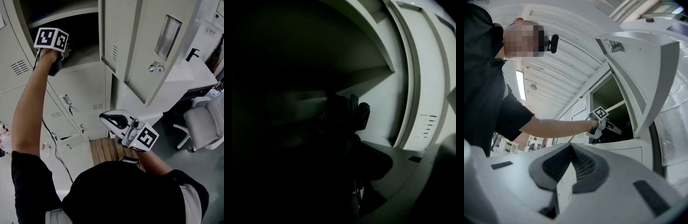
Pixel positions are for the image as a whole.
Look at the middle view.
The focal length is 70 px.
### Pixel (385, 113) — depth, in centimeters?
Maybe 19.3 centimeters.

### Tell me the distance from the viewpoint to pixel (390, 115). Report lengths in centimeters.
Maybe 18.4 centimeters.

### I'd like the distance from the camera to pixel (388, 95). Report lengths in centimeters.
17.3 centimeters, roughly.

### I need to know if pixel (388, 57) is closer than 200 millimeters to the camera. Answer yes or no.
yes

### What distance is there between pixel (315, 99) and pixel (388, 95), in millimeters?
I get 341 millimeters.

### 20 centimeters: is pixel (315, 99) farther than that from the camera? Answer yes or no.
yes

